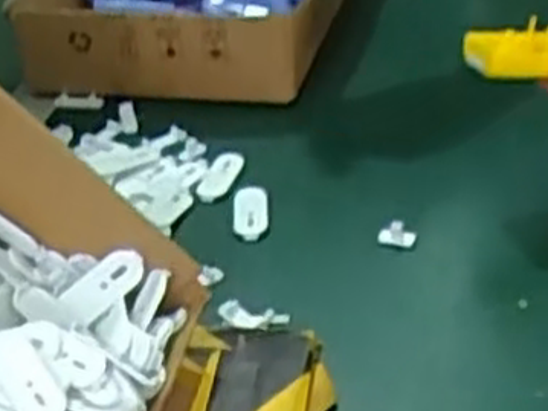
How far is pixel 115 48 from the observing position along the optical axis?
0.75 metres

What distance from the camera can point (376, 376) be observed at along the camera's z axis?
0.53m

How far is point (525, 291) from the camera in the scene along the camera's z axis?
0.58 meters

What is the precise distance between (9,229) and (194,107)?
26.4cm

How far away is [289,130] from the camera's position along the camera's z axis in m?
0.72

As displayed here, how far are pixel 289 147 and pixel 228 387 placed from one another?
23.2cm

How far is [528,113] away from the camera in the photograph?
0.70 m

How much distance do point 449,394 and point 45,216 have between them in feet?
0.69

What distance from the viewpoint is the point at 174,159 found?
27.57 inches

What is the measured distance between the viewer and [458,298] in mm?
581

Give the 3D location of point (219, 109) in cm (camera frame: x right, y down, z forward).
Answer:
(-3.8, -6.6, 75.6)

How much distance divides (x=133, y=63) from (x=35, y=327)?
1.078 ft

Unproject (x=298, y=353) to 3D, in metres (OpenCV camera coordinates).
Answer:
(0.012, 0.071, 0.526)

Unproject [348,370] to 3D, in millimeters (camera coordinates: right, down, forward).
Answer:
(36, 80, 528)

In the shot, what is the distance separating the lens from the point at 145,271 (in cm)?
50.4

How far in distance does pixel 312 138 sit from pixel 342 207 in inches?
3.15

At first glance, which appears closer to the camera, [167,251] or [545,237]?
[167,251]

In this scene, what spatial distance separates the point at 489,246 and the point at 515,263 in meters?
0.02

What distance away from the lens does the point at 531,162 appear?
0.69 meters
